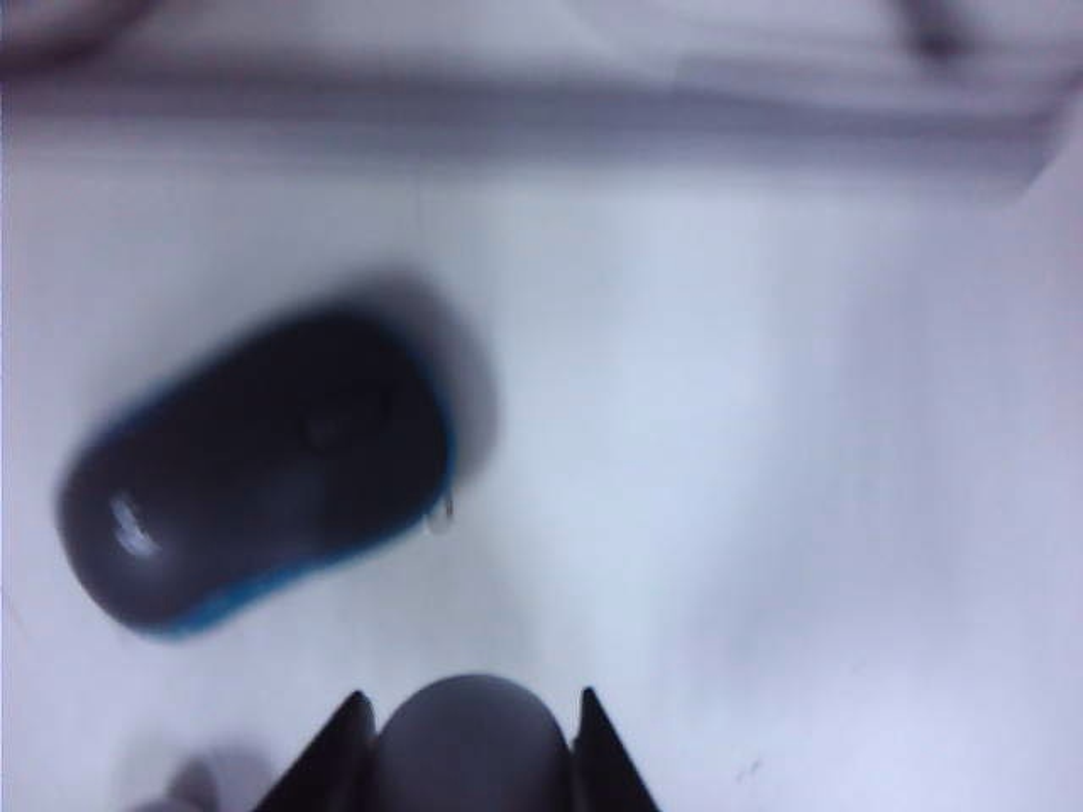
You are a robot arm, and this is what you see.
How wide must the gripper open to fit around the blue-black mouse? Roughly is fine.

5 cm

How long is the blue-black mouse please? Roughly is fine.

9 cm

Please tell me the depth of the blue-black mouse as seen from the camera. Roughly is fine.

17 cm

